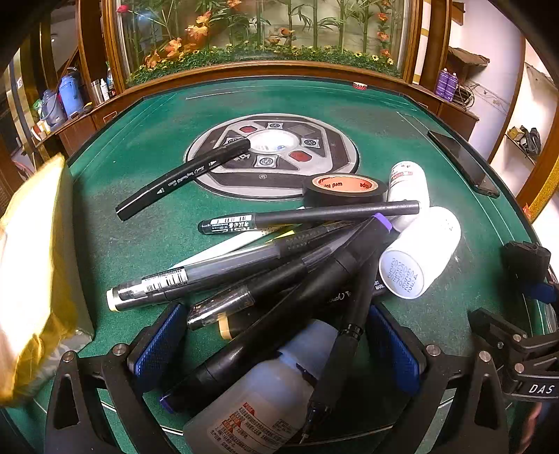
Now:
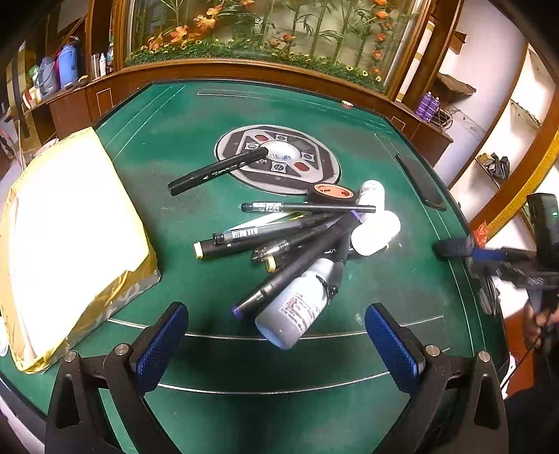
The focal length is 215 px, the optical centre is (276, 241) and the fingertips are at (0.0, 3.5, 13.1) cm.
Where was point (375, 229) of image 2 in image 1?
[427, 243]
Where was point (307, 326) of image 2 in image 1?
out of view
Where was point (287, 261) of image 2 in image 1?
[250, 324]
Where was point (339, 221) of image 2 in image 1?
[352, 239]
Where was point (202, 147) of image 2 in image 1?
[172, 153]
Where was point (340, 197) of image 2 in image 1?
[357, 192]
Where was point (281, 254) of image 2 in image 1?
[242, 310]
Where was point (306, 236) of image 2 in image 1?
[288, 274]
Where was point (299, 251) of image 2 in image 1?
[272, 307]
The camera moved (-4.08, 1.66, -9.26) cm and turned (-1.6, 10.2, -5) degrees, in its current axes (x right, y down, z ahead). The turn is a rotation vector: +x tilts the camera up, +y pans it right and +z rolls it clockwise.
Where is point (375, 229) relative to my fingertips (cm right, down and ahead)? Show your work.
In image 1: (427, 243)
Lens distortion: too large to triangulate
Depth ≈ 19.4 cm
Right of the camera ≈ 9.7 cm
Down from the camera ≈ -1.1 cm
From the fingertips = (right, down, depth) − fingertips = (9.7, -1.1, 19.4) − (0.0, 3.5, 13.1) = (9.7, -4.6, 6.3) cm
If I closed now, would that point be between the fingertips? no
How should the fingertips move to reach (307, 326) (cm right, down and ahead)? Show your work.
In image 1: out of view, so can't triangulate
Depth ≈ 14.3 cm
Right of the camera ≈ 2.2 cm
Down from the camera ≈ 6.0 cm
From the fingertips = (right, down, depth) − fingertips = (2.2, 6.0, 14.3) − (0.0, 3.5, 13.1) = (2.2, 2.5, 1.2) cm
If I closed now, would that point be between the fingertips? no
